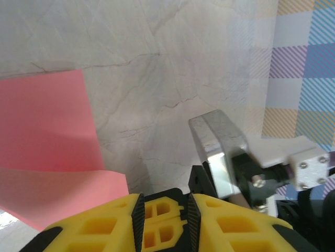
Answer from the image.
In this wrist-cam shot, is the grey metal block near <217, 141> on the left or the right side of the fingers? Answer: right
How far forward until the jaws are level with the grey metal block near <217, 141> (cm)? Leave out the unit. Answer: 2.6
